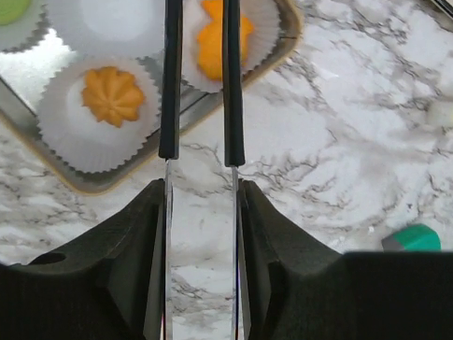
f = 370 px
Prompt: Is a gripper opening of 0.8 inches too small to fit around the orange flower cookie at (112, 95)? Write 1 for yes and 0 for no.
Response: 1

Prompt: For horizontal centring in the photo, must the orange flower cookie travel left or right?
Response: Right

